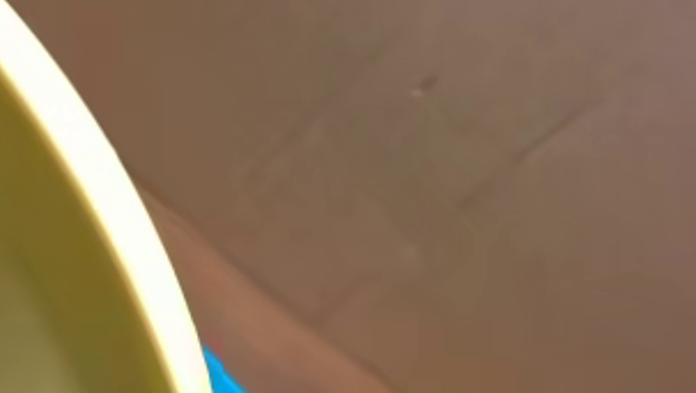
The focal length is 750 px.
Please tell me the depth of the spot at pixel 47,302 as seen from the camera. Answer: Estimated at 88 mm.
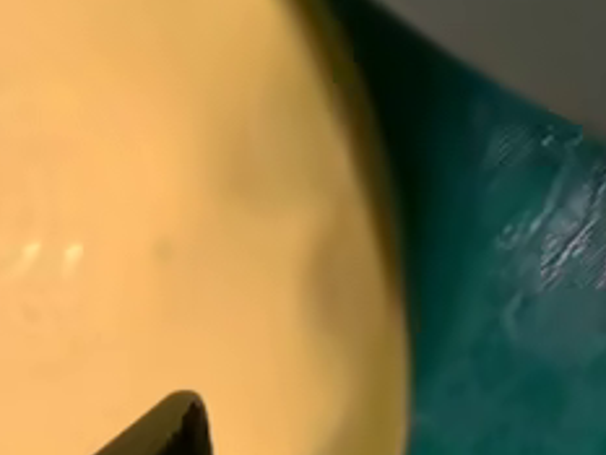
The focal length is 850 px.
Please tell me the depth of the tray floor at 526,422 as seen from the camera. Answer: Estimated at 124 mm.
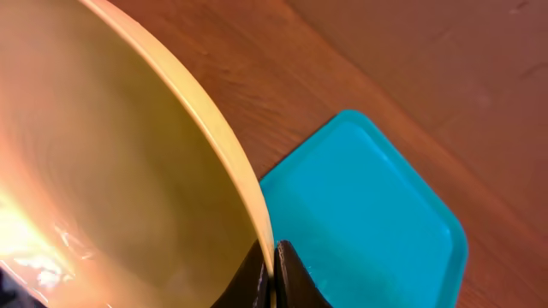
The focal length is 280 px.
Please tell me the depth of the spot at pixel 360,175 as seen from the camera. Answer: Estimated at 425 mm.
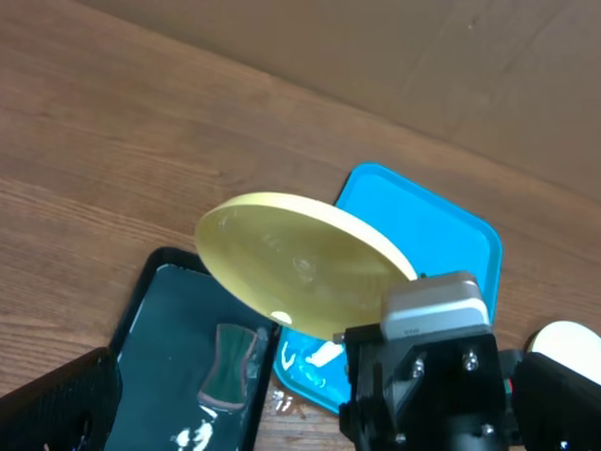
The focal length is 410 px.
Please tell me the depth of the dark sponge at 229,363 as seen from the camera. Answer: Estimated at 512 mm.
